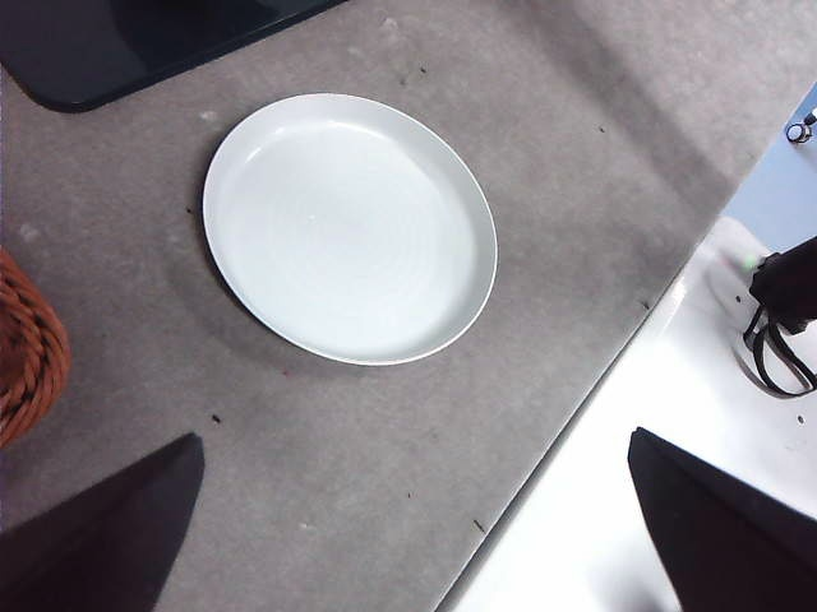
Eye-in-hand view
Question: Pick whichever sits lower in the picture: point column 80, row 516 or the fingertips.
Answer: Point column 80, row 516 is lower in the picture.

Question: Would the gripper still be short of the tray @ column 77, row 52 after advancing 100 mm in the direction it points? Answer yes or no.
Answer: yes

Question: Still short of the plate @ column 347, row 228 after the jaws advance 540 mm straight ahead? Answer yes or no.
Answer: no

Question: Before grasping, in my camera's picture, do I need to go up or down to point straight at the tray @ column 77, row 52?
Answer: In the picture, up.

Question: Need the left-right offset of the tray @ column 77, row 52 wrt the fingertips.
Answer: For the tray @ column 77, row 52: 202 mm left.

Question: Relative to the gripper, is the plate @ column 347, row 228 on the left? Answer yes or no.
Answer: yes

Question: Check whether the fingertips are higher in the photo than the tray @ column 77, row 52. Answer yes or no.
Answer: No.

